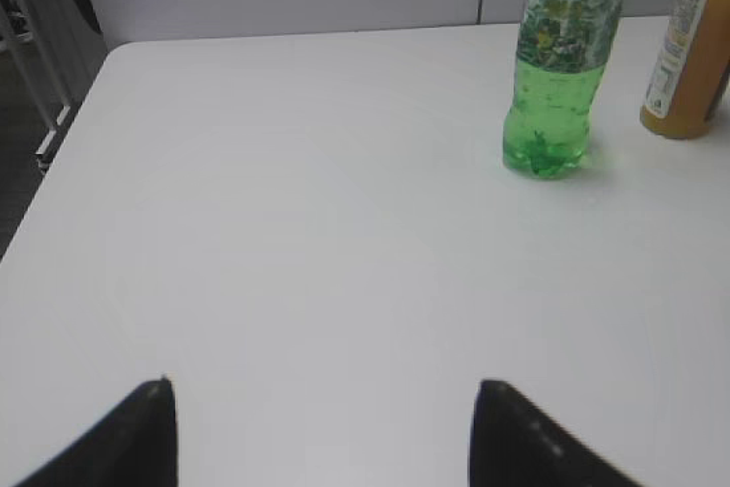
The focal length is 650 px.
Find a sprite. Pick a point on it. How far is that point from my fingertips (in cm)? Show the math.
Where the fingertips would meet: pixel (321, 432), depth ~ 12.0 cm
Sprite: pixel (559, 69), depth ~ 40.1 cm
Forward = object depth - fingertip depth = 40.1 - 12.0 = 28.1 cm
Right of the fingertips ~ 15.1 cm
Down from the fingertips ~ -14.7 cm
Straight-line distance = sqrt(forward**2 + right**2 + down**2) = sqrt(28.1**2 + 15.1**2 + (-14.7)**2) = 35.1 cm
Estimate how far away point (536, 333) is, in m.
0.375
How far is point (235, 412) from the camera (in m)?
0.348
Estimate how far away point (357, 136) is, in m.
0.512
